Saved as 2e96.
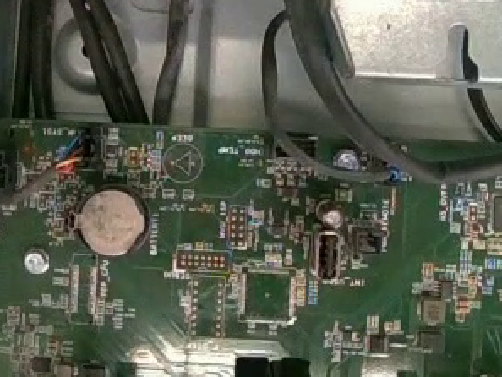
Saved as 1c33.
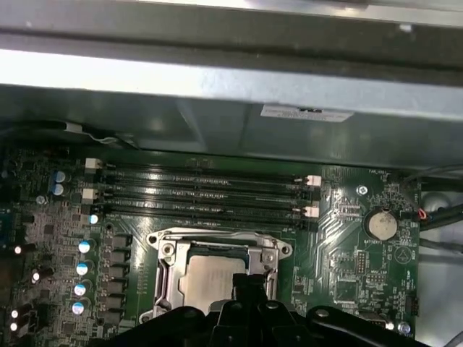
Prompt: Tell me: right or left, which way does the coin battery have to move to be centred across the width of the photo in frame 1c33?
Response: Left.

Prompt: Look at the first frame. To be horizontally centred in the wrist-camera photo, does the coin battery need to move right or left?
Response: Right.

